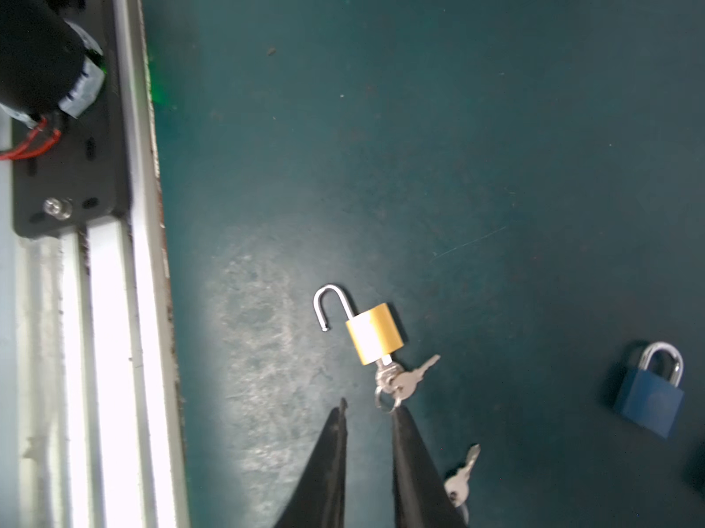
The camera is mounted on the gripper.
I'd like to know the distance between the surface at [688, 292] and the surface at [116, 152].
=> 35 centimetres.
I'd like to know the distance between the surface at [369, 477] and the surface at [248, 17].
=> 29 centimetres.
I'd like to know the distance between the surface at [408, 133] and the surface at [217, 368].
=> 18 centimetres.
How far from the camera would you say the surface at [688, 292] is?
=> 15 centimetres.
